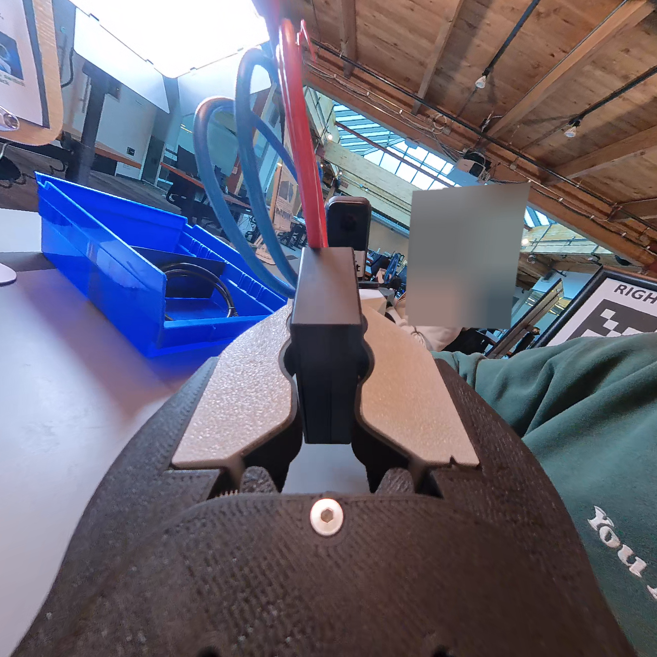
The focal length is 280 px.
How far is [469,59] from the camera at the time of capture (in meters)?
3.222

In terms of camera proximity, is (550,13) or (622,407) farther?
(550,13)

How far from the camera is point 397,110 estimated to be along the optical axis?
4352mm

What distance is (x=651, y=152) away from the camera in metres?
3.148

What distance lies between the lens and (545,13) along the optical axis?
2.438 meters

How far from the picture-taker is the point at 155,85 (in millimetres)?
579

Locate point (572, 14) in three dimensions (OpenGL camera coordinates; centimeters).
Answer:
(208.4, 267.3, -234.9)

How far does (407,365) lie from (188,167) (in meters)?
4.138

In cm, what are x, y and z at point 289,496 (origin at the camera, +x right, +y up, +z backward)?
(-0.7, -3.2, -5.3)

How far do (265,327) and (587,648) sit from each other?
103 mm

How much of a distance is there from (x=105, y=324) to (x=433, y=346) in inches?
41.09

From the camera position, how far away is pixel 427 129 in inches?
170.83

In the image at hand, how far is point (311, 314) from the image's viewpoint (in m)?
0.093

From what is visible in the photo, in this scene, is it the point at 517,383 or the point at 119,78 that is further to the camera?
the point at 119,78

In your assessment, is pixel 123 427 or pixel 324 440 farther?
pixel 123 427

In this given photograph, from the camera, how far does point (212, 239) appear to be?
0.505 meters

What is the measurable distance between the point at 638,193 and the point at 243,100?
6.044 m

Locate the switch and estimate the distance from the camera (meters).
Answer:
[325,312], 0.093 meters
